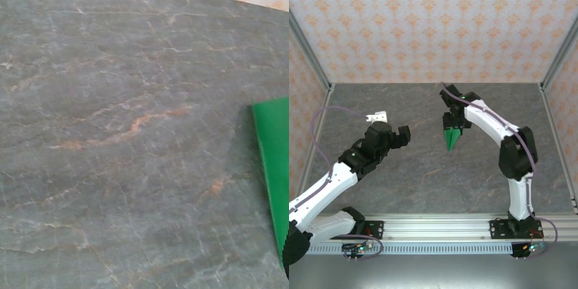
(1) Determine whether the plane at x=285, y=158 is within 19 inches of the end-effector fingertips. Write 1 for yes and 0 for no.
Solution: 1
